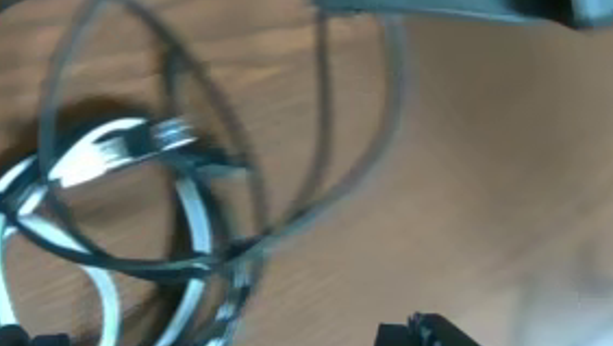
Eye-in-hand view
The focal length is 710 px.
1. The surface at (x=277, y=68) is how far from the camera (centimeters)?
Roughly 38.9 centimeters.
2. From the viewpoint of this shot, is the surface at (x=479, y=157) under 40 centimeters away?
nope
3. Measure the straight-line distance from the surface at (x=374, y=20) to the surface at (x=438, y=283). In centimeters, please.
16.2 centimeters or so.
